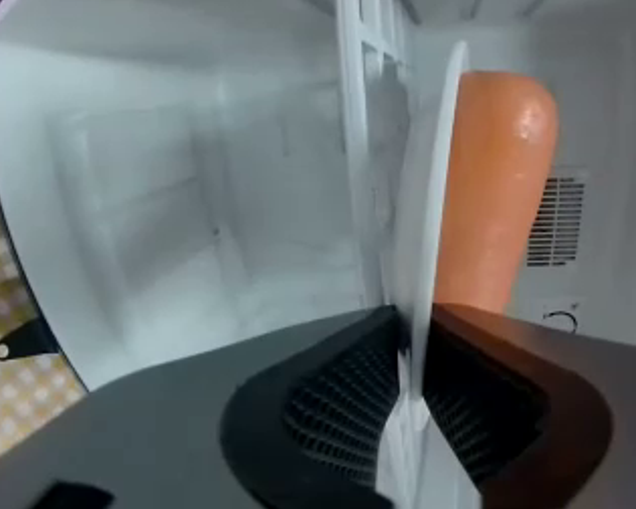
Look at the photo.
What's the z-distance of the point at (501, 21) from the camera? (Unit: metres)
The point at (501, 21) sits about 0.138 m away.
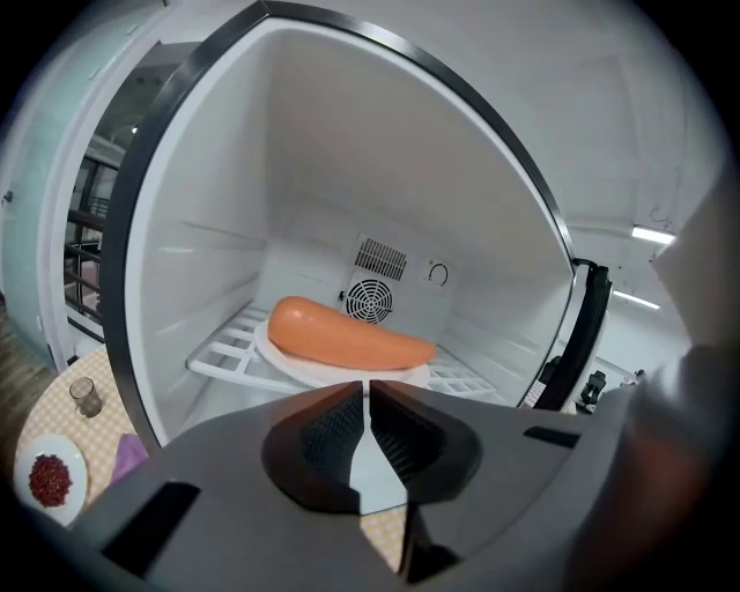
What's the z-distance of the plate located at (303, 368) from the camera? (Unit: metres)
The plate located at (303, 368) sits about 0.120 m away.
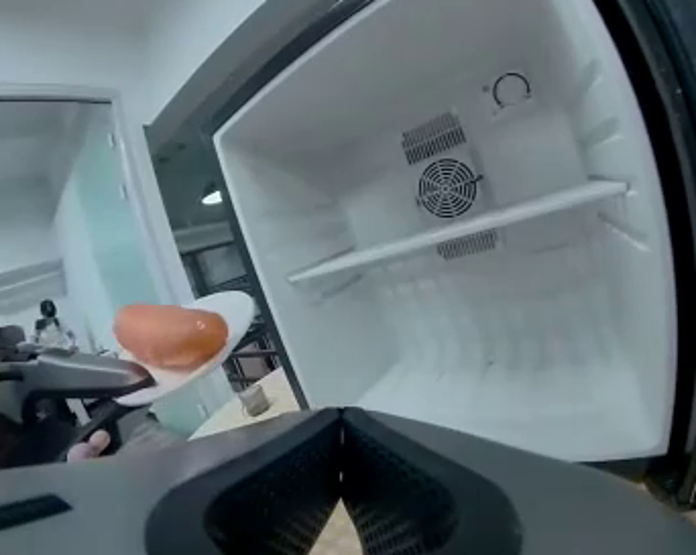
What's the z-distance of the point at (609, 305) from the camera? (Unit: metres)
The point at (609, 305) sits about 0.275 m away.
